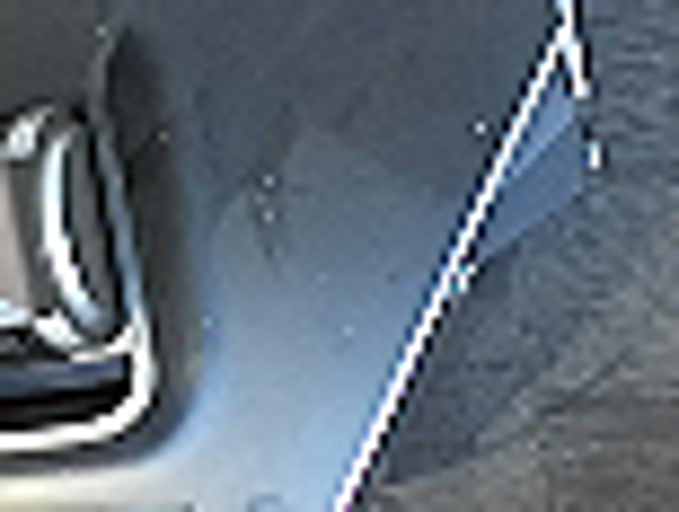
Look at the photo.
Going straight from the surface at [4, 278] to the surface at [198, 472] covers 175 mm.
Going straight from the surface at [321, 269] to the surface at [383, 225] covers 41 mm.
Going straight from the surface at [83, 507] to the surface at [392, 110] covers 284 mm.
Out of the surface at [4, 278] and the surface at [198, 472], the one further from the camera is the surface at [198, 472].
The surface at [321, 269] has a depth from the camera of 434 mm.
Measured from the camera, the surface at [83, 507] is 427 mm away.
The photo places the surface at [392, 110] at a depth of 428 mm.
